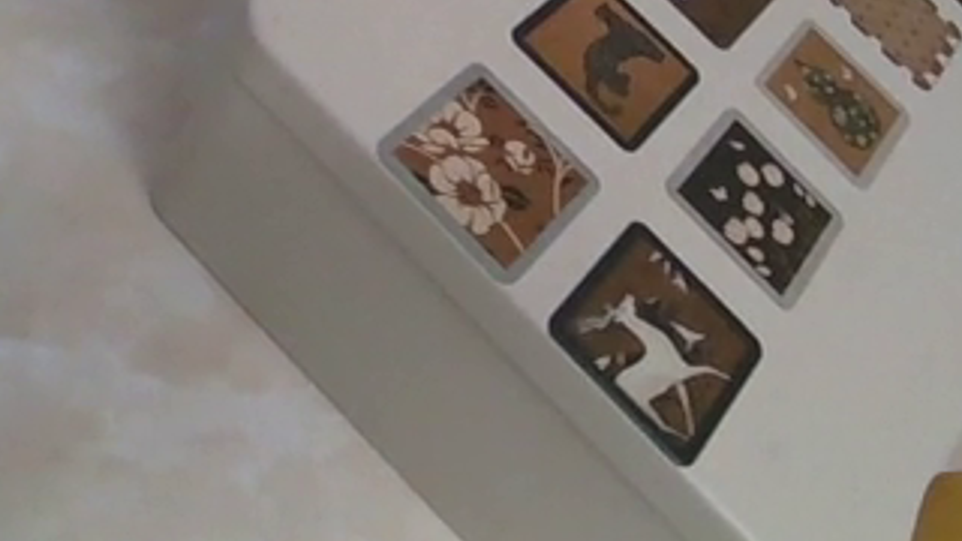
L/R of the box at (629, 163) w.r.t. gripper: right
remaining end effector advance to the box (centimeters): 16.2
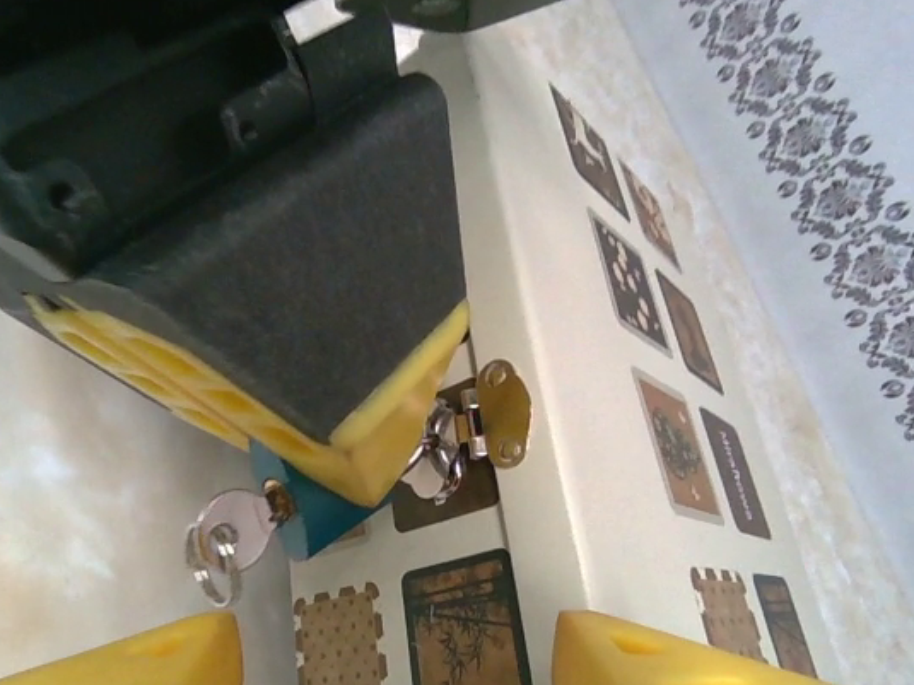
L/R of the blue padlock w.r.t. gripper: left
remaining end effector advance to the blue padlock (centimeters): 3.0
